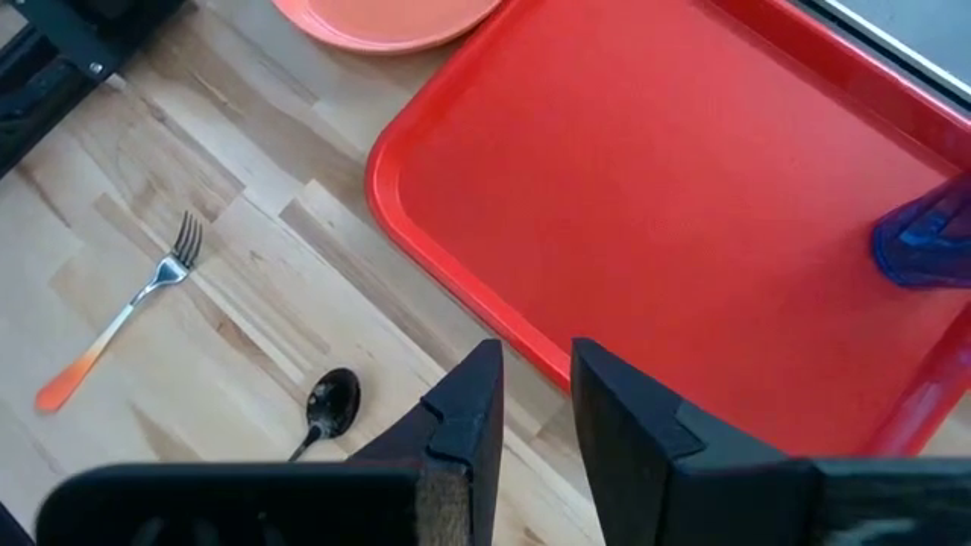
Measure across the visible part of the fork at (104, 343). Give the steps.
True span ≈ 19.7 cm
Edges: (48, 412), (201, 226)
Span in pixels = √((201 − 48)² + (412 − 226)²) = 241 px
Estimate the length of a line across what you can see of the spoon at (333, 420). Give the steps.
True span ≈ 3.6 cm
Edges: (307, 412), (350, 425)
Span in pixels = √((350 − 307)² + (425 − 412)²) = 45 px
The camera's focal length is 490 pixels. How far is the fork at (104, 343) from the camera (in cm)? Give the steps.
Distance from the camera = focal length × true span / span in pixels = 490 × 19.7 / 241 = 40.1 cm
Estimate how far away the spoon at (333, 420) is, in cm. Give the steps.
Distance from the camera = focal length × true span / span in pixels = 490 × 3.6 / 45 = 39.2 cm
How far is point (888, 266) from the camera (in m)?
0.37
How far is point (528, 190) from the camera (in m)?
0.41
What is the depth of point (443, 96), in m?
0.41
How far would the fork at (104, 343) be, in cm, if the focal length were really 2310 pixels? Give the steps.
Distance from the camera = focal length × true span / span in pixels = 2310 × 19.7 / 241 = 188.8 cm
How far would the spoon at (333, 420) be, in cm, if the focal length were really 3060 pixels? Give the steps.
Distance from the camera = focal length × true span / span in pixels = 3060 × 3.6 / 45 = 244.8 cm
